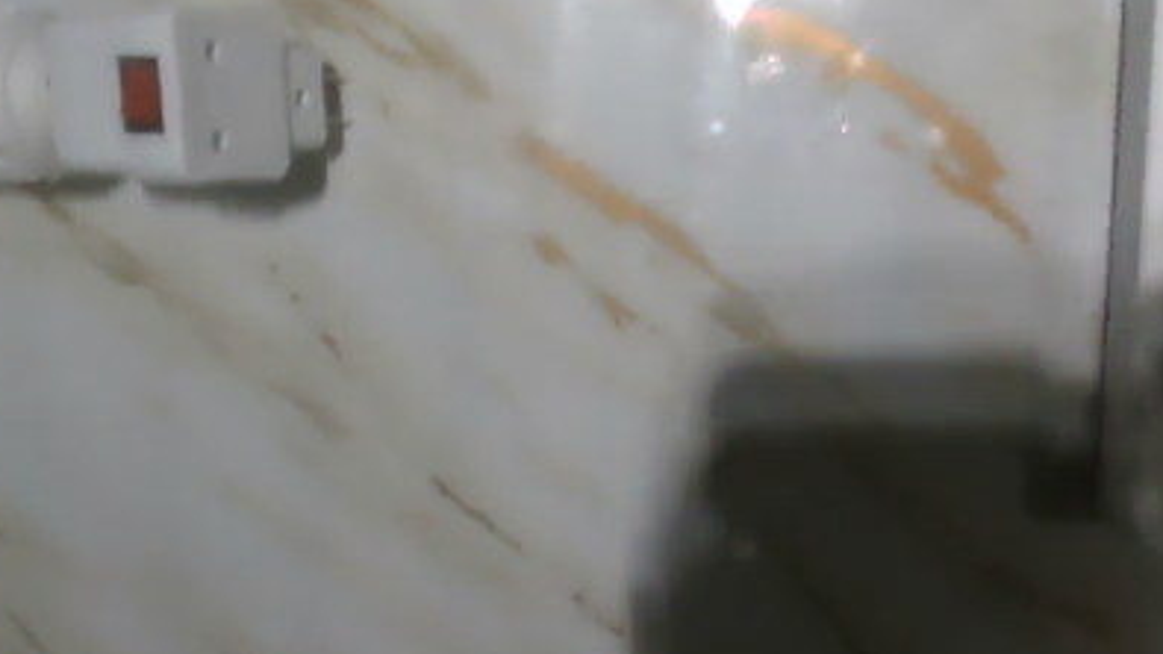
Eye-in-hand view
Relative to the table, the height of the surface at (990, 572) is 0.000 m.
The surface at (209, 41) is 0.066 m above the table.
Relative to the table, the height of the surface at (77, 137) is 0.066 m.
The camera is 0.414 m above the table.
